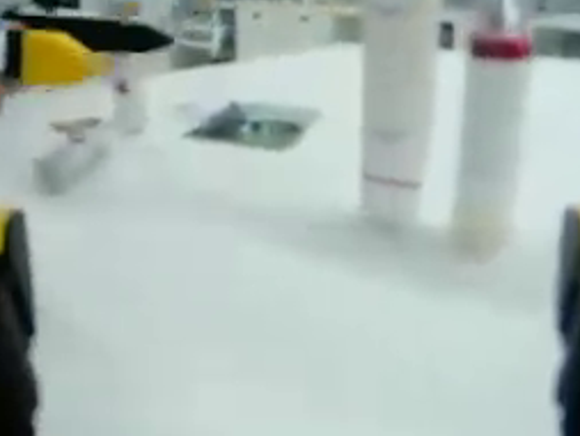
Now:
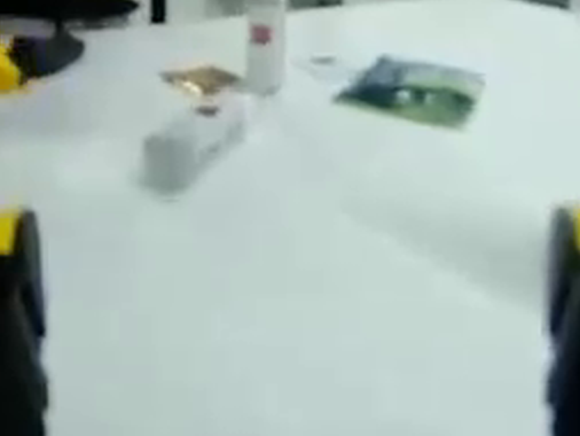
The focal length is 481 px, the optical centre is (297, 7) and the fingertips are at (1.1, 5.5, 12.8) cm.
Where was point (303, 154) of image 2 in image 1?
[160, 178]
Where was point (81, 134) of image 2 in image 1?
out of view
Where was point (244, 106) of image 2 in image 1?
[107, 139]
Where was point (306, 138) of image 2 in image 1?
[162, 166]
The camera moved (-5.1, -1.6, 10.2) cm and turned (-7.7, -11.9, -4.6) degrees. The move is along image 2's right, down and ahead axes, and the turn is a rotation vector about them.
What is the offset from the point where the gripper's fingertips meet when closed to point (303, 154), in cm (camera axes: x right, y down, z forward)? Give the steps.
Same point in image 1: (160, 178)
Lens distortion: too large to triangulate
Depth by eye: about 30.7 cm
Right of the camera: about 0.4 cm
Down from the camera: about 9.7 cm
Offset = (right, down, depth) - fingertips = (0.4, 9.7, 30.7) - (1.1, 5.5, 12.8) = (-0.7, 4.2, 17.9) cm
Between the fingers? no
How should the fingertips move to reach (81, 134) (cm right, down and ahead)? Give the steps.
Same point in image 1: out of view, so can't triangulate
Depth by eye: about 30.1 cm
Right of the camera: about -15.0 cm
Down from the camera: about 8.8 cm
Offset = (right, down, depth) - fingertips = (-15.0, 8.8, 30.1) - (1.1, 5.5, 12.8) = (-16.1, 3.3, 17.3) cm
Between the fingers? no
